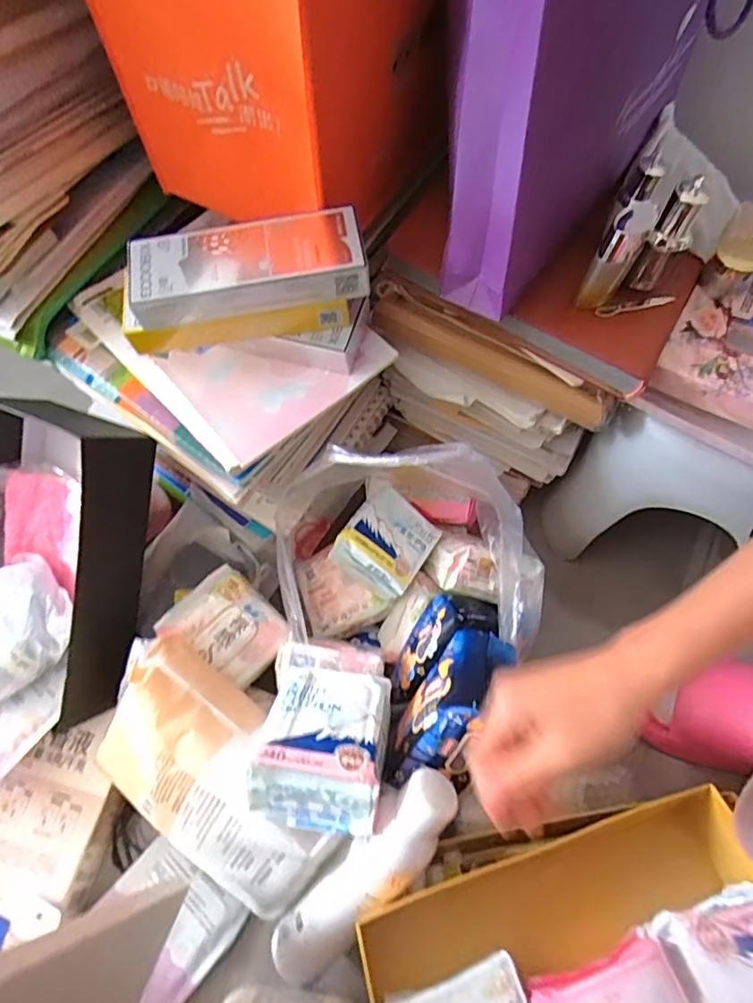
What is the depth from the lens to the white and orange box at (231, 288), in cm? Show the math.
Edge pixels: (123, 300), (367, 263)
Physical size across the line of sight ≈ 20.3 cm
Size in the image = √((367 - 123)² + (300 - 263)²) = 247 px
Focal length ≈ 550 px
Depth = focal length × physical size / size in the image = 550 × 20.3 / 247 = 45.2 cm
